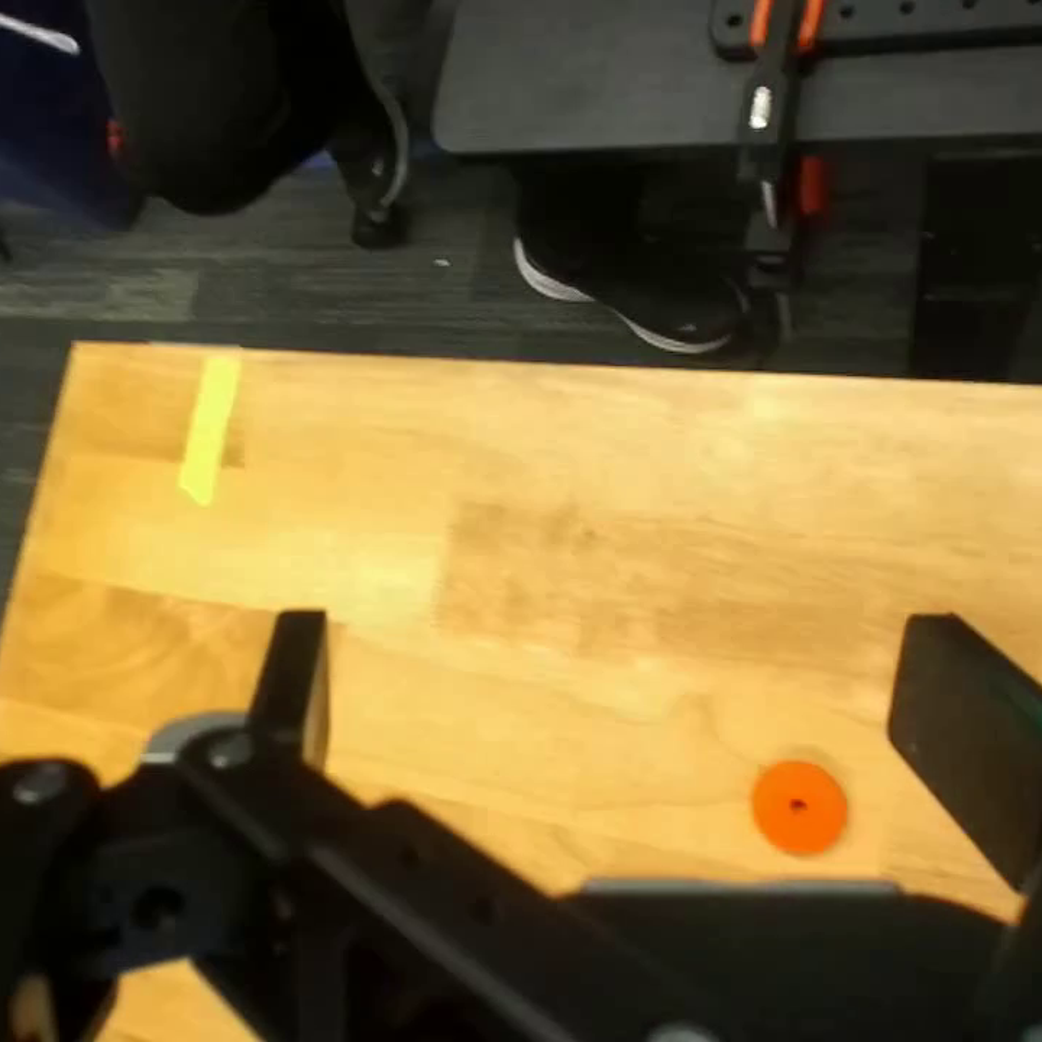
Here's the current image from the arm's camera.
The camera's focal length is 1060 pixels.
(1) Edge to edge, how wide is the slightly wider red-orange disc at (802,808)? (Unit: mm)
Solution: Maybe 37 millimetres.
